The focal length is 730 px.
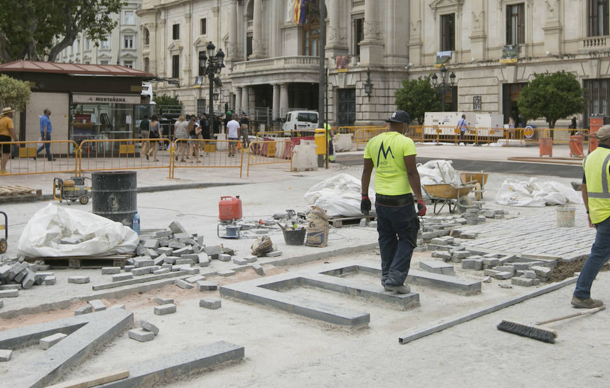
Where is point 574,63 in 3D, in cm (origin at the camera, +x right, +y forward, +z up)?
(1499, 4100, 731)

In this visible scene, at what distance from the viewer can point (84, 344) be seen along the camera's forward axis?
18.1 ft

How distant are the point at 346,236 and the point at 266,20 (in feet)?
167

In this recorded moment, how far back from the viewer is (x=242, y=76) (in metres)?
59.6

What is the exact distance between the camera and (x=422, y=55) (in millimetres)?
50287

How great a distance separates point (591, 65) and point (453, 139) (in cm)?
832

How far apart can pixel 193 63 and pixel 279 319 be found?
6812 cm

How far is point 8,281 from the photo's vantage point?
7.71 metres

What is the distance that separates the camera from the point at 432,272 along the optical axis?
27.7ft

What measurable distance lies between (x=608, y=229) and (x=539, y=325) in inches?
50.7

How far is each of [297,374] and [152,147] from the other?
23.0 metres

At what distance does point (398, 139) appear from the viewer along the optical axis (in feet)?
23.5

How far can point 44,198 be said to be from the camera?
15.5 metres

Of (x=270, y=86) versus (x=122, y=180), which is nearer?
(x=122, y=180)

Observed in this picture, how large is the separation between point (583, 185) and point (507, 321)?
1.81m

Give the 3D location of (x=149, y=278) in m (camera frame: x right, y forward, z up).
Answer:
(-1.71, 8.03, -0.93)

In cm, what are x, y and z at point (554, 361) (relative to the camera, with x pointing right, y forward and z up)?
(188, 561, -126)

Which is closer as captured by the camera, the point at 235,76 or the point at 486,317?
the point at 486,317

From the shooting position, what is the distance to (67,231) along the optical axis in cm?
884

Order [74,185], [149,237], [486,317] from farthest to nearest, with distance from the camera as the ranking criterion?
[74,185] → [149,237] → [486,317]

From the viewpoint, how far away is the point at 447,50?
48.9 metres

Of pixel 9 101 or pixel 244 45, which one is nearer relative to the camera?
pixel 9 101

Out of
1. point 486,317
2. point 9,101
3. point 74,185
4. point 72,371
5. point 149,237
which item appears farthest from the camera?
point 9,101
